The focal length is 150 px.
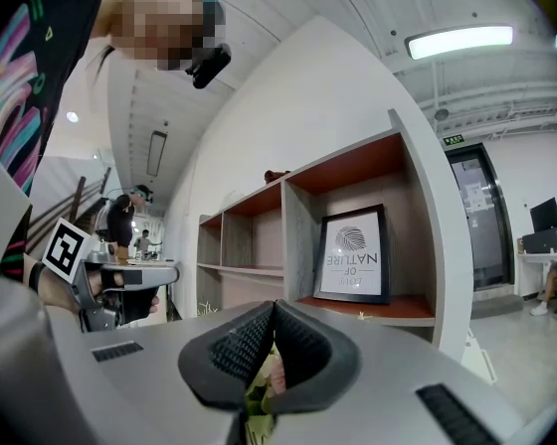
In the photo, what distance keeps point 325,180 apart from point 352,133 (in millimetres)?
196

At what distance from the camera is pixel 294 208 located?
0.345 m

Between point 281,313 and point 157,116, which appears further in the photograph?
point 157,116

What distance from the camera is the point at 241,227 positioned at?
596 mm

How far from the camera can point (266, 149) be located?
689 millimetres

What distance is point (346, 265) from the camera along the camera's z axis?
290mm

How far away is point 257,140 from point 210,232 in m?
0.587

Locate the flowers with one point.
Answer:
(264,382)

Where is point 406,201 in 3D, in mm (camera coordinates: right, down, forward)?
(268, -46, 261)

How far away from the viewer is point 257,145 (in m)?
0.762

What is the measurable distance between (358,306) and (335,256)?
115 mm

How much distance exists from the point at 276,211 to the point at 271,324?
459 mm

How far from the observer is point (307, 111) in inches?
20.77

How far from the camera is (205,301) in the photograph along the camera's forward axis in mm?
746

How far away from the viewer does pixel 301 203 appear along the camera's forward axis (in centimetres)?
36.9

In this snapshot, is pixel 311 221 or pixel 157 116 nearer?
pixel 311 221

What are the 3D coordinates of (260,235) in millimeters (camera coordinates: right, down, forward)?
(-72, 53, 585)
